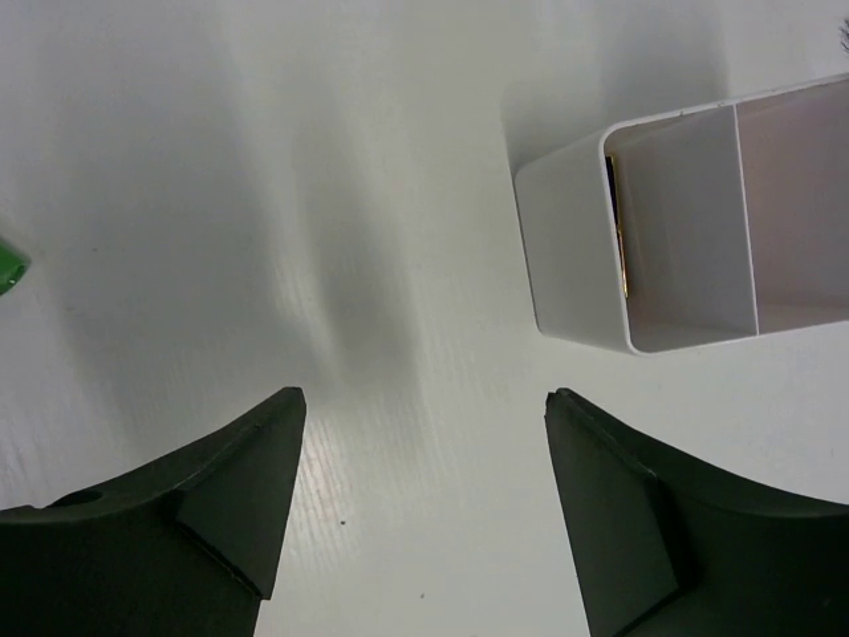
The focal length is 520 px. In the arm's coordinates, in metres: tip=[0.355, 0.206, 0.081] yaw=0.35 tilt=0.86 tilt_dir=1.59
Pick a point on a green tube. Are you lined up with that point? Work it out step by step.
Green tube: pixel (13, 262)
Spot straight below the gripper: (351, 360)
Offset right in the picture ≈ -0.125 m
Offset up in the picture ≈ 0.043 m
Picture right, in the arm's axes = (cos(yaw), sin(yaw)) = (cos(0.35), sin(0.35)) = (0.939, 0.343)
Picture up, in the arm's axes = (-sin(yaw), cos(yaw)) = (-0.343, 0.939)
Move = offset right × picture right + offset up × picture up = -0.125 × (0.939, 0.343) + 0.043 × (-0.343, 0.939) = (-0.132, -0.002) m
New position = tip + move = (0.355, 0.206) + (-0.132, -0.002) = (0.223, 0.204) m
Distance to move = √((-0.132)² + (-0.002)²) = 0.132 m
Lined up (within 0.02 m)? 0.132 ≥ 0.02, so no
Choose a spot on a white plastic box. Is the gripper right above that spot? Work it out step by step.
White plastic box: pixel (732, 189)
Spot straight below the gripper: (351, 360)
Offset right in the picture ≈ 0.135 m
Offset up in the picture ≈ 0.071 m
Picture right, in the arm's axes = (cos(yaw), sin(yaw)) = (cos(0.35), sin(0.35)) = (0.939, 0.343)
Picture up, in the arm's axes = (-sin(yaw), cos(yaw)) = (-0.343, 0.939)
Move = offset right × picture right + offset up × picture up = 0.135 × (0.939, 0.343) + 0.071 × (-0.343, 0.939) = (0.102, 0.113) m
New position = tip + move = (0.355, 0.206) + (0.102, 0.113) = (0.457, 0.319) m
Distance to move = √(0.102² + 0.113²) = 0.152 m
Lined up (within 0.02 m)? 0.152 ≥ 0.02, so no
